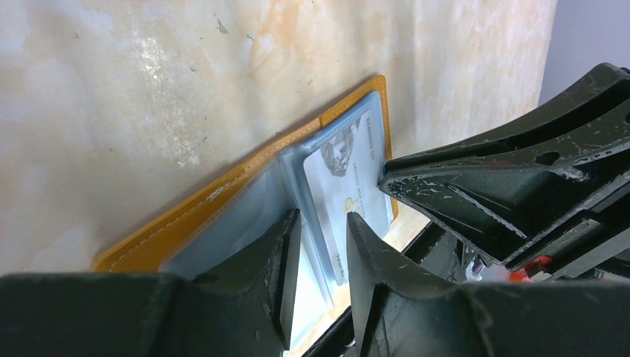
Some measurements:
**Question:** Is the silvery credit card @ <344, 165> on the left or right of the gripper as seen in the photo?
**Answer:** right

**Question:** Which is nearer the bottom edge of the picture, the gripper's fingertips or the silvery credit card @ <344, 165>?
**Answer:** the gripper's fingertips

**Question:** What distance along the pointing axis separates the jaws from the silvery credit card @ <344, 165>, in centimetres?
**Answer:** 2.7

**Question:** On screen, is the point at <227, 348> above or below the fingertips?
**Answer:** below

